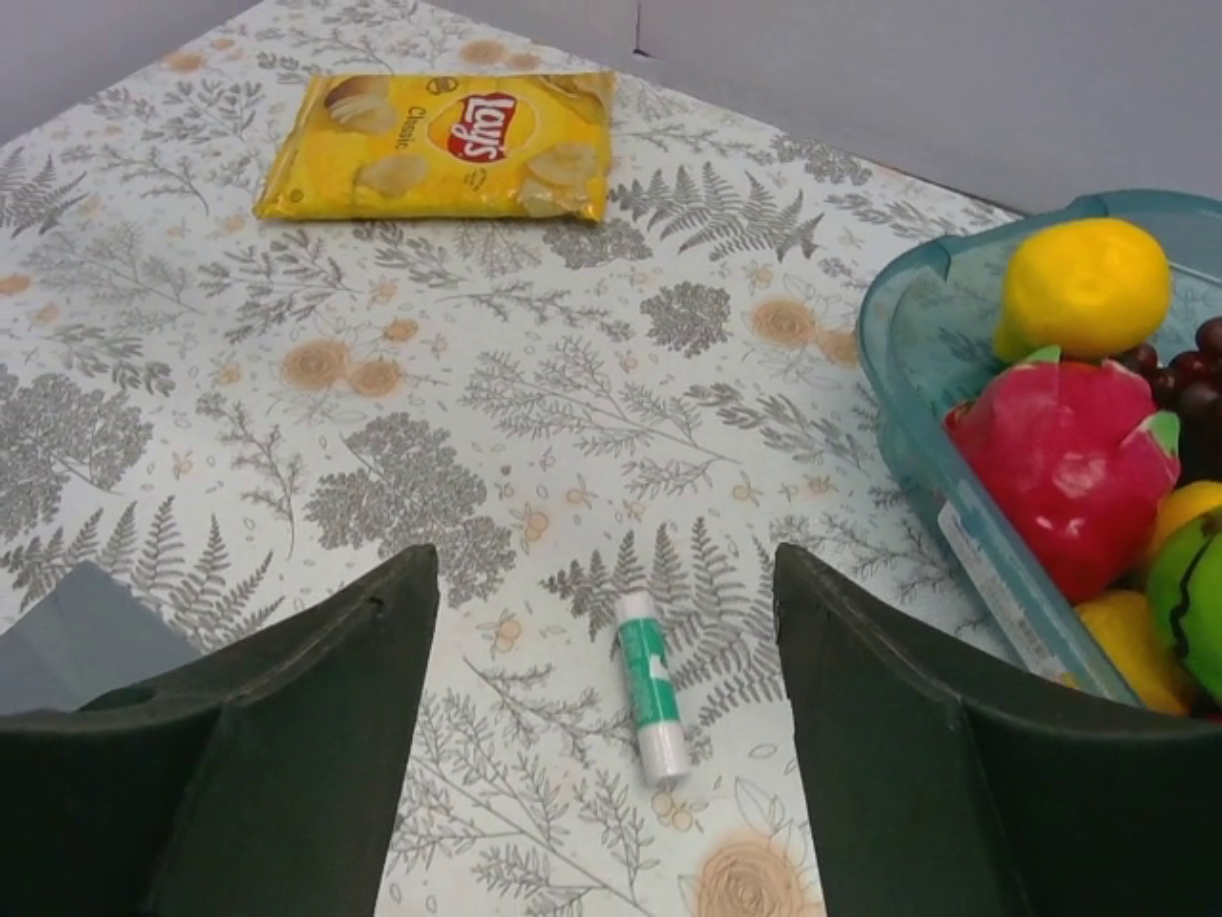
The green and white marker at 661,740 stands 2.0 cm high.
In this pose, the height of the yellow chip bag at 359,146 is 2.8 cm.
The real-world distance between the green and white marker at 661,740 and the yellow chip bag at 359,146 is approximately 45.5 cm.
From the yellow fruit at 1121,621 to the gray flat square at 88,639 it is 46.6 cm.
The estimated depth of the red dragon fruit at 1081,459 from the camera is 30.5 cm.
